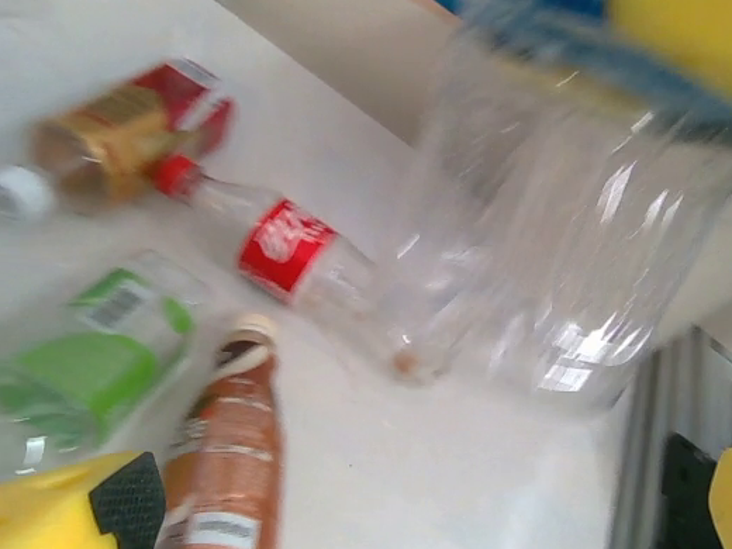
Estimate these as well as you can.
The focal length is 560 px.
The range from the camera to the white printed label located at (225,529) is 228 mm.
Physically, the white printed label located at (225,529) is about 28 mm in length.
